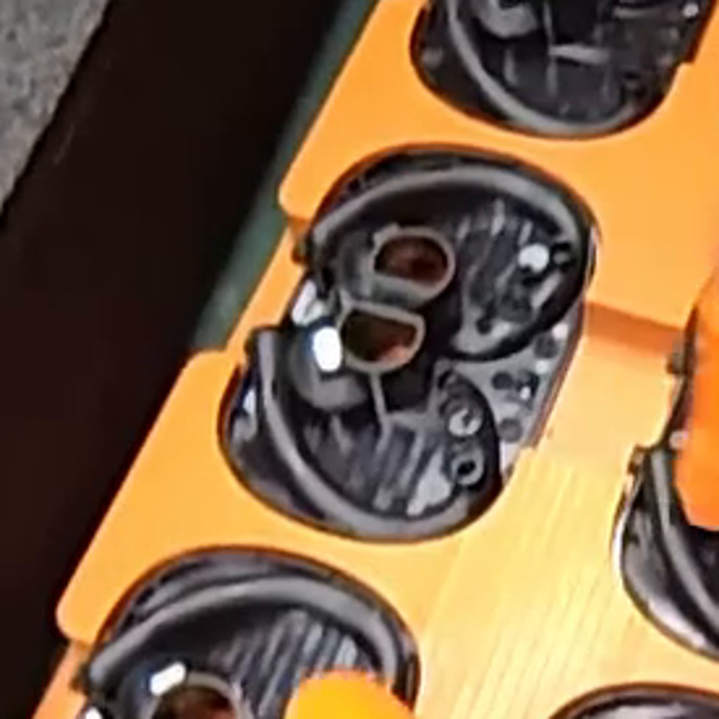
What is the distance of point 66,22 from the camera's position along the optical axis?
28.6 cm

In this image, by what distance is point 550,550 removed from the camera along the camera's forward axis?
0.987ft

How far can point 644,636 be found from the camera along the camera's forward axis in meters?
0.288

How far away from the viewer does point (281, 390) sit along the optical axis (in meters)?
0.321

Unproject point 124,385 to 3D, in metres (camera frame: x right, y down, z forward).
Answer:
(-0.045, 0.005, 0.328)

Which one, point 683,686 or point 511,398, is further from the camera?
point 511,398

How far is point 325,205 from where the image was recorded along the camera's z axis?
1.130 ft

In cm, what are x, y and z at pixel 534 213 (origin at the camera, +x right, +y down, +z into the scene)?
(3.7, -3.0, 34.2)

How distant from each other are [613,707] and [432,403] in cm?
7.2

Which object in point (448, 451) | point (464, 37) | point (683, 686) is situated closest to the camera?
point (683, 686)

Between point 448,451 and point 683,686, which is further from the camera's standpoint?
point 448,451

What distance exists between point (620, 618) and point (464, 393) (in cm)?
5.8

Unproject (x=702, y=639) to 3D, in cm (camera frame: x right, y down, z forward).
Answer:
(6.1, 5.0, 28.8)

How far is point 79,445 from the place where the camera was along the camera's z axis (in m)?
0.316

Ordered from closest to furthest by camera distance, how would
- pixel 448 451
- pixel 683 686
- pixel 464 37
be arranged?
pixel 683 686
pixel 448 451
pixel 464 37

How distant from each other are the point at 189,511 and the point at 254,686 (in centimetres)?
3.5

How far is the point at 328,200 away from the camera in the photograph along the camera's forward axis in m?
0.345

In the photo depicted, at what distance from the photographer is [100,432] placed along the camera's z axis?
322 mm

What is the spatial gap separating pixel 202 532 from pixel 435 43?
0.416 feet

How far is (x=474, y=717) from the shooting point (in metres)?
0.283

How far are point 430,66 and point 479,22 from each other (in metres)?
0.015

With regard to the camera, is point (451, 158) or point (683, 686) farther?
point (451, 158)

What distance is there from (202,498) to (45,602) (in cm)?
3.4
